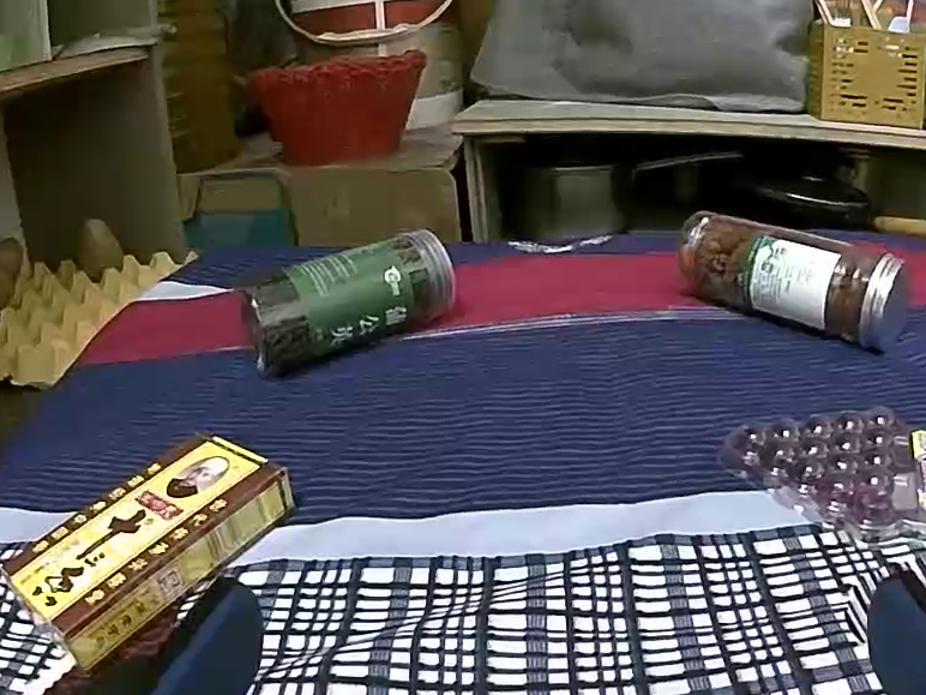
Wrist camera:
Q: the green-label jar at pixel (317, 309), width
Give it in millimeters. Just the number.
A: 55
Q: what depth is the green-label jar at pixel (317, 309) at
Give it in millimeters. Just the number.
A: 409
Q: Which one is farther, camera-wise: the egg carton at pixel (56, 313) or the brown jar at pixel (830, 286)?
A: egg carton
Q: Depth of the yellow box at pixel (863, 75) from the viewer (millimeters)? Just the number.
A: 866
